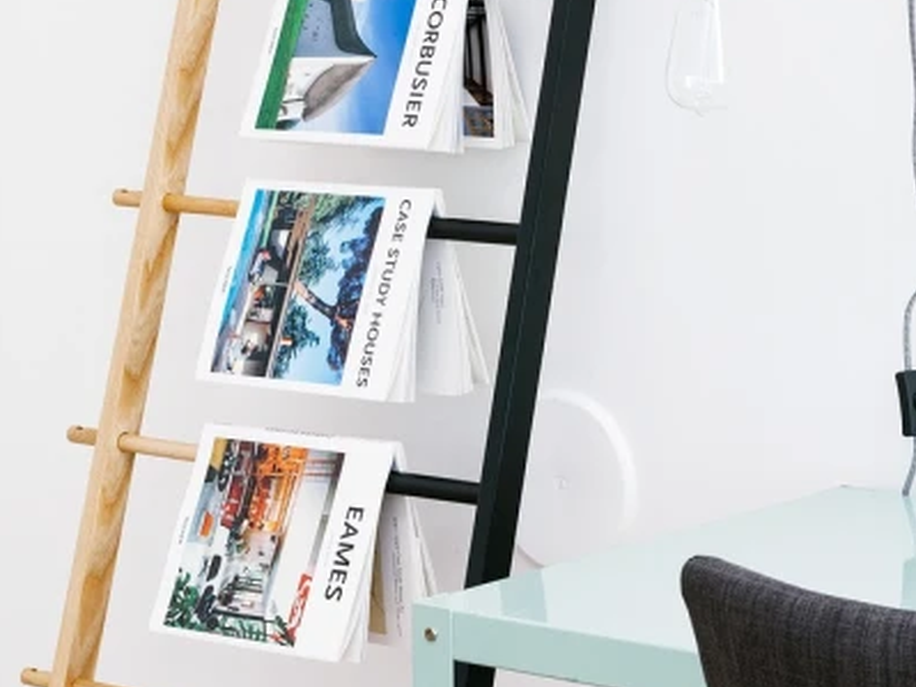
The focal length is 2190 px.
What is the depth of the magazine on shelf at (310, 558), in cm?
217.2
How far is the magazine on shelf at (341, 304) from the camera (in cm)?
218.8
